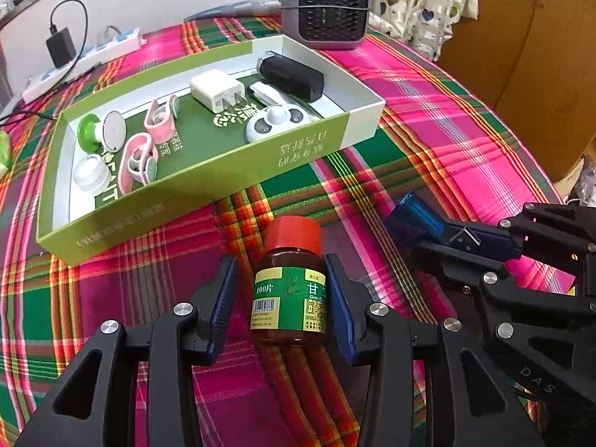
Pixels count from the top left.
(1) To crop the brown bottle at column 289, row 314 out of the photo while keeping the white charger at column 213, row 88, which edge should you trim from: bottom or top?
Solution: bottom
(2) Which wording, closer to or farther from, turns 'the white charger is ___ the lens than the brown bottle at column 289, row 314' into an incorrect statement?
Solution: closer to
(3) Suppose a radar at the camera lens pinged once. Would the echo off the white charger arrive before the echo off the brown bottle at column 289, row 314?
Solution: no
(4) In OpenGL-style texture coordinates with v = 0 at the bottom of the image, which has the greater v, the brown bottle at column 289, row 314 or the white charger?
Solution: the white charger
